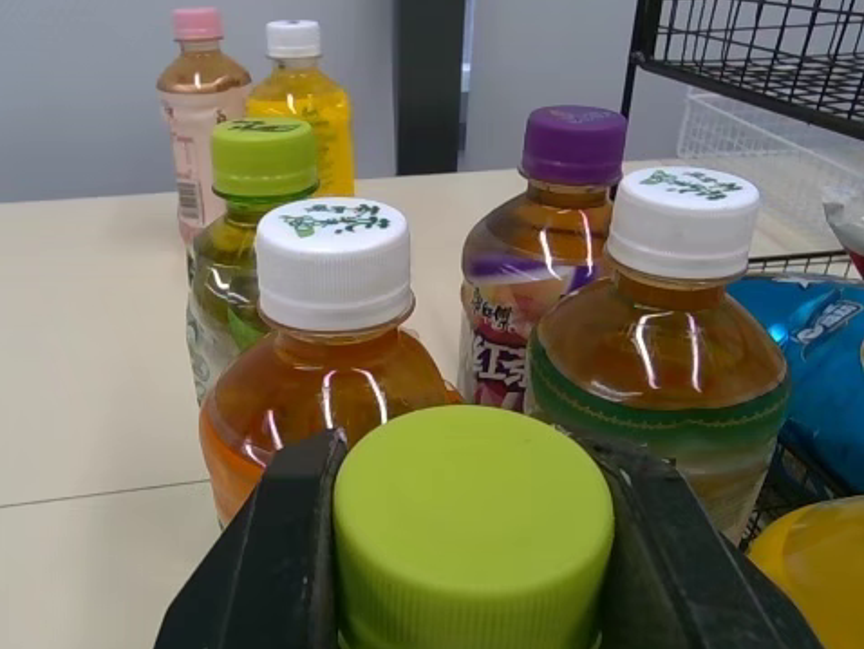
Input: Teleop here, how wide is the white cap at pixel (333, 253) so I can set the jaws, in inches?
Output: It's about 1.1 inches across.
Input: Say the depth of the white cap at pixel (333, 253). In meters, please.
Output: Estimated at 0.127 meters.
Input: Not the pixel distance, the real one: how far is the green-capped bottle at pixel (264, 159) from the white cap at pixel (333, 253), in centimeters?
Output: Around 7.9 centimeters.
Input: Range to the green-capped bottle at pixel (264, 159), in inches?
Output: 7.6 inches from the camera.
